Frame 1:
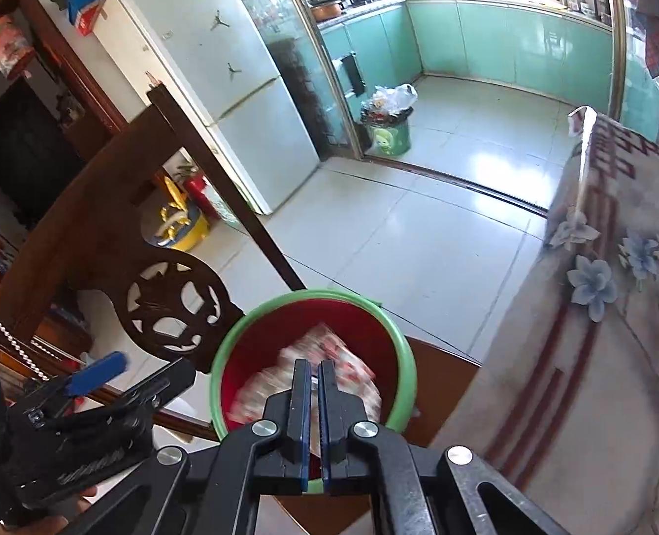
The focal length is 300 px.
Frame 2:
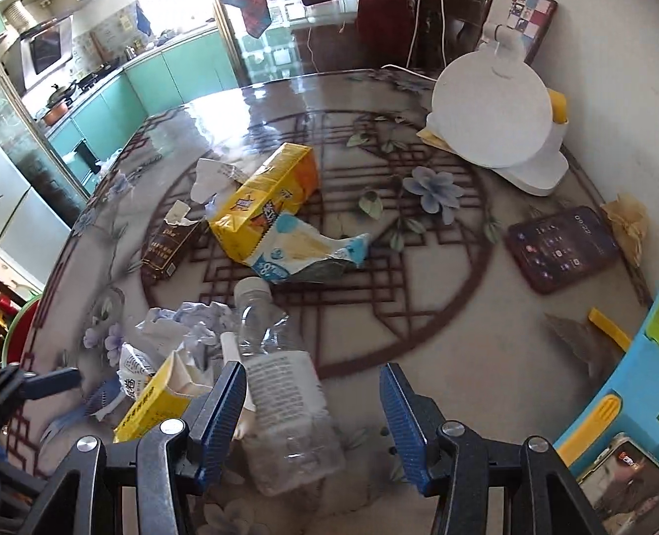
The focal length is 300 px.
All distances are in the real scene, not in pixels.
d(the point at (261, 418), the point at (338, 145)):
0.4 meters
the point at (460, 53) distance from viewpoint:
0.6 meters
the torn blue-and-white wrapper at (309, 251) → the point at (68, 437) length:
0.3 meters
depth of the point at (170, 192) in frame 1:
1.5 meters
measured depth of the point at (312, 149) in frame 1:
1.6 meters
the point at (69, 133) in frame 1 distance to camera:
1.6 meters
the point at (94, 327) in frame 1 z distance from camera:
1.7 meters
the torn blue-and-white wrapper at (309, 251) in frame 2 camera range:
0.3 meters
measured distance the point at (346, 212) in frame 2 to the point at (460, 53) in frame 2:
0.7 meters
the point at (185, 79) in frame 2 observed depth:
2.1 meters
